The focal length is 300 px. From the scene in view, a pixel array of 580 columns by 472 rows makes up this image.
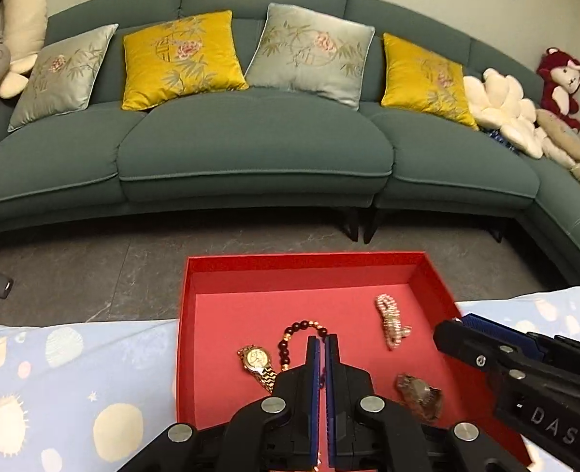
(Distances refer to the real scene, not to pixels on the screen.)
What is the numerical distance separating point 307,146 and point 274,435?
688 mm

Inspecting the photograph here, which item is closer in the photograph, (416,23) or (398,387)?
(398,387)

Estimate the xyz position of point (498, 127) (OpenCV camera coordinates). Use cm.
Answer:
(84.9, -49.2, 97.8)

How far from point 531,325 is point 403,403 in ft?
0.756

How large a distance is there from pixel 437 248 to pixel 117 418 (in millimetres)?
1090

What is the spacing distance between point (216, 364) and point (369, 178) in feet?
2.100

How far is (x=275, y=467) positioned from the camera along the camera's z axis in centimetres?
6.2

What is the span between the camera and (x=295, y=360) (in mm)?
238

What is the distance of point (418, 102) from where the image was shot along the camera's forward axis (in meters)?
0.976

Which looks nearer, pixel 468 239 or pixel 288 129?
pixel 288 129

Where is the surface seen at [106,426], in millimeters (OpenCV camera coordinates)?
(-152, 141, 168)

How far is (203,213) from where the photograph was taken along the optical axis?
1.029 m

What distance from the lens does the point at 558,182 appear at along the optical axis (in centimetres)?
82.0

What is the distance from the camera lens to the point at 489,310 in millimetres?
297

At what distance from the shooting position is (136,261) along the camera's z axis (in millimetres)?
832

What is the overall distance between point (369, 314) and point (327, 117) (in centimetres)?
66.0

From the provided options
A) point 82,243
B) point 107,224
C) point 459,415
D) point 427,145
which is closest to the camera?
point 459,415

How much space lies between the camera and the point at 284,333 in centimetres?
25.3

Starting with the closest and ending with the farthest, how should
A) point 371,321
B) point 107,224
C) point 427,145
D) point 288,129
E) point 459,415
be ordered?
point 459,415 → point 371,321 → point 288,129 → point 427,145 → point 107,224

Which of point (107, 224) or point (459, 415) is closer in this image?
point (459, 415)

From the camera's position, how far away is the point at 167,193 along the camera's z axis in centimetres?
67.8

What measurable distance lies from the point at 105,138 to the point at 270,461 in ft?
2.674

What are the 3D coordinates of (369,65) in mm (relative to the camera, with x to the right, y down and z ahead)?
(289, -686, 1026)
